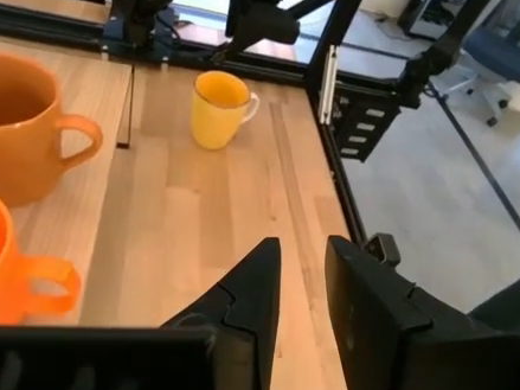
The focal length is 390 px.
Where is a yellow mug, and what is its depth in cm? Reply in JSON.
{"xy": [225, 103], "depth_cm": 63.5}
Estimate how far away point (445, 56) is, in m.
0.810
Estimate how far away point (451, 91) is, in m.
3.036
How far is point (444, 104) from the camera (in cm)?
285.9
